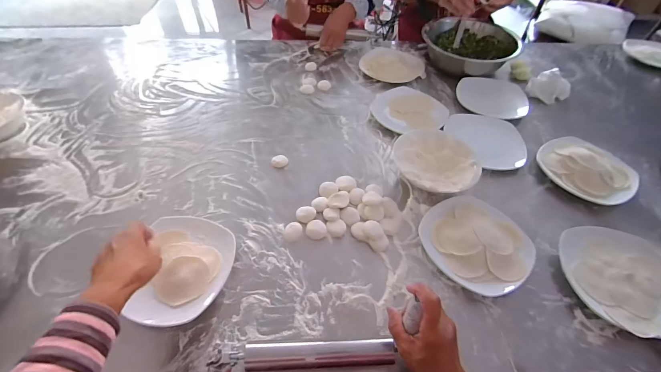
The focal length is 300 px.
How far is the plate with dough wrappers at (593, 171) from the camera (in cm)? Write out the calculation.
Edges: (539, 147), (634, 195)
Actual size: about 23.7 cm
Size in the image = sqrt((634 - 539)^2 + (195 - 147)^2) = 106 px
Depth = focal length * actual size / size in the image = 300 * 23.7 / 106 = 67.1 cm
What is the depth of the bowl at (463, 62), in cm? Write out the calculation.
Edges: (427, 46), (523, 46)
Actual size: about 30.7 cm
Size in the image = 523 - 427 = 96 px
Depth = focal length * actual size / size in the image = 300 * 30.7 / 96 = 95.9 cm
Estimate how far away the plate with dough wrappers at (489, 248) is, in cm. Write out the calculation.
Edges: (435, 204), (518, 287)
Actual size: about 21.1 cm
Size in the image = sqrt((518 - 435)^2 + (287 - 204)^2) = 117 px
Depth = focal length * actual size / size in the image = 300 * 21.1 / 117 = 54.1 cm
